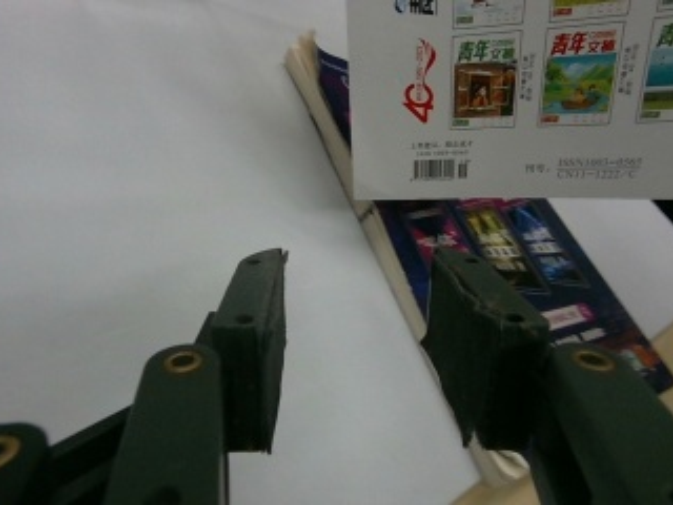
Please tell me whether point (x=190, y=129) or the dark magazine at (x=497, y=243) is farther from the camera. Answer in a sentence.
For point (x=190, y=129) versus the dark magazine at (x=497, y=243), the deeper object is the dark magazine at (x=497, y=243).
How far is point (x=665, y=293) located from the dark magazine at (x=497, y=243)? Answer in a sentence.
Point (x=665, y=293) and the dark magazine at (x=497, y=243) sit about 19.6 centimeters from each other.
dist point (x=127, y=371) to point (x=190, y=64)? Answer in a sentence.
The real-world distance between point (x=127, y=371) and point (x=190, y=64) is approximately 17.3 centimeters.
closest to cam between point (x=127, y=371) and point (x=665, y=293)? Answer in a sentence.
Of point (x=127, y=371) and point (x=665, y=293), the shallower in depth is point (x=127, y=371).
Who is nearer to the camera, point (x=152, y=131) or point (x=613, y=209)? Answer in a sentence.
For point (x=152, y=131) versus point (x=613, y=209), closer to the camera is point (x=152, y=131).
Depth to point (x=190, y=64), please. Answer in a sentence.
Along the camera's viewing axis, point (x=190, y=64) is 24.4 centimeters out.
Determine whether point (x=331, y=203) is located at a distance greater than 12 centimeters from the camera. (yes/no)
Yes.
